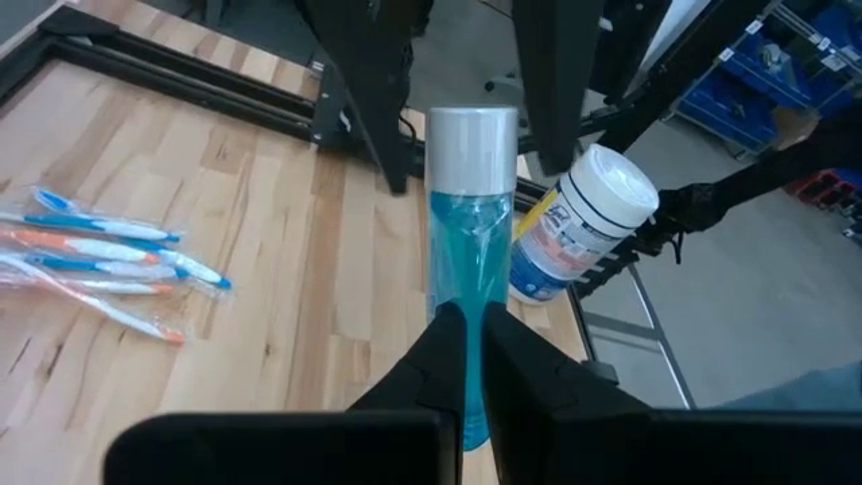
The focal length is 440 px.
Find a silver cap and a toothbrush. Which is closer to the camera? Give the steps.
Silver cap: at (472, 132), depth ≈ 10.0 cm
Toothbrush: at (154, 329), depth ≈ 37.5 cm
Compare the depths: 10.0 < 37.5
Closer: silver cap
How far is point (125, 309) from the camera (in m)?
0.377
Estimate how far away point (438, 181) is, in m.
0.107
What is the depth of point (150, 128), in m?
0.509
